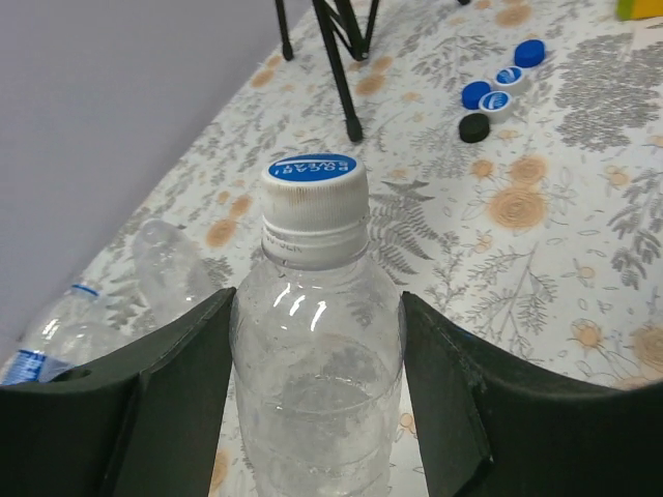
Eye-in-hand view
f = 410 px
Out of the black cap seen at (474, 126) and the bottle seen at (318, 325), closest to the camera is the bottle.
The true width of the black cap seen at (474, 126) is 2.8 cm.
